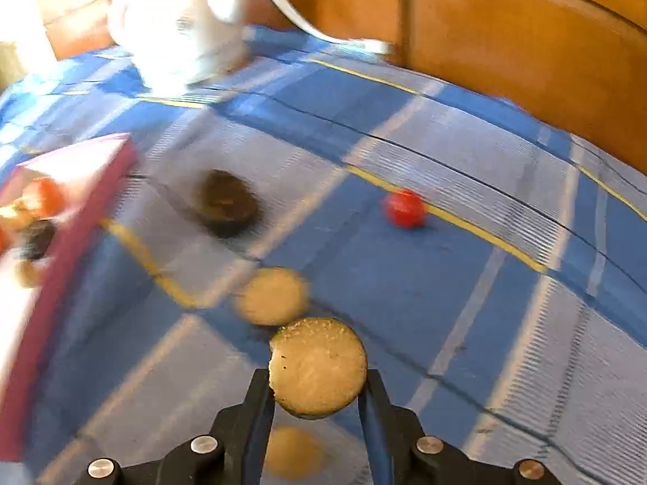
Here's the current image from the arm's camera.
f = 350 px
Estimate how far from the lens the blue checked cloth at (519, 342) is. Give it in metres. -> Estimated at 0.178 m.
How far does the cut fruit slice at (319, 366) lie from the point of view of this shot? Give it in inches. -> 4.3 in or so.
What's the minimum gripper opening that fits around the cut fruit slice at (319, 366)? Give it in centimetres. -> roughly 3.3 cm
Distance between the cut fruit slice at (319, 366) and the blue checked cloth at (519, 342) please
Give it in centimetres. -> Around 13.8 cm.
